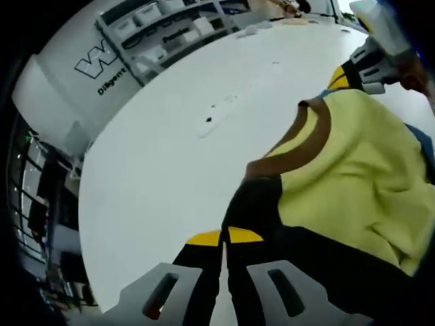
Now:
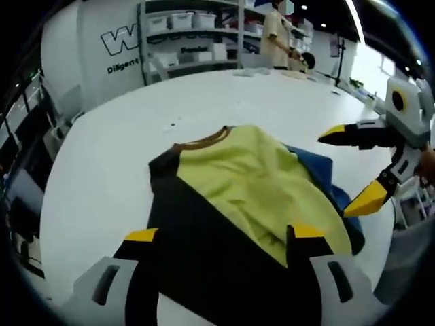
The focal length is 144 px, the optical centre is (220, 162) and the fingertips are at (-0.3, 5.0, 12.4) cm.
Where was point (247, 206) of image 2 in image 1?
[383, 227]
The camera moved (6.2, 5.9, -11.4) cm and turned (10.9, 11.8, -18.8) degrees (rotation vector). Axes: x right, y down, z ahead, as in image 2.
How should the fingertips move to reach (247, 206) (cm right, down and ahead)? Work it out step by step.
Match in image 1: (383, 227)
Lens distortion: too large to triangulate
Depth by eye ≈ 18.1 cm
Right of the camera ≈ 3.5 cm
Down from the camera ≈ 5.7 cm
From the fingertips = (right, down, depth) − fingertips = (3.5, 5.7, 18.1) − (-0.3, 5.0, 12.4) = (3.8, 0.7, 5.7) cm
Between the fingers? no
